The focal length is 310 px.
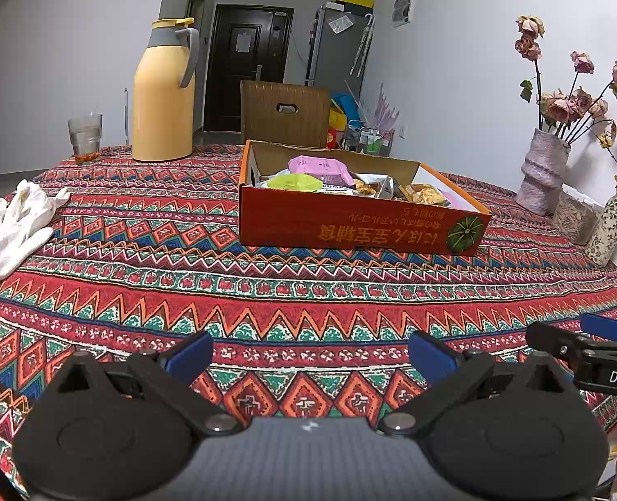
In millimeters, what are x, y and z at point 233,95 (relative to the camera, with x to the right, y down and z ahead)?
(-1162, -2428, 4241)

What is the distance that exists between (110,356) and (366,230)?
0.28 m

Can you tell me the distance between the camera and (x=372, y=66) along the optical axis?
2488 mm

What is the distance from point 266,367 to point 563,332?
0.20 meters

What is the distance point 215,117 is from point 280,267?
4784mm

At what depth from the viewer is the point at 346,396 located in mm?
189

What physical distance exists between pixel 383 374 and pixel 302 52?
4.93 m

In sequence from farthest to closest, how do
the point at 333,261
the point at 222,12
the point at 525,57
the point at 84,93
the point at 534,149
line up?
the point at 222,12 → the point at 84,93 → the point at 534,149 → the point at 525,57 → the point at 333,261

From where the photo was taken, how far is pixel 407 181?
1.848ft

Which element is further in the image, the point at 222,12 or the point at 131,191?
the point at 222,12

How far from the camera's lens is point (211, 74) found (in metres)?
3.99

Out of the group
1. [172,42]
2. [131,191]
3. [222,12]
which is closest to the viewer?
[131,191]

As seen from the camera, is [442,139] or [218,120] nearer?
[442,139]

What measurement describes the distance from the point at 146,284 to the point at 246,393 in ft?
0.48

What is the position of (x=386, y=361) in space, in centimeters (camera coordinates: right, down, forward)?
(6.0, 8.6, 22.0)

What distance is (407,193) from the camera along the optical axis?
1.236ft

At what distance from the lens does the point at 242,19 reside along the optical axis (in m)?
3.59

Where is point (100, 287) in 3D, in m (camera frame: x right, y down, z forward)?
(-0.192, 0.033, 0.235)

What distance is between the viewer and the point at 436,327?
0.26 meters

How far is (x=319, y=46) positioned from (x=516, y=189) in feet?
8.22

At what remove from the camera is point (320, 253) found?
1.123 ft

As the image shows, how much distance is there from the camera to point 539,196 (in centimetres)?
68.0

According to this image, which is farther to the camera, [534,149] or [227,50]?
[227,50]
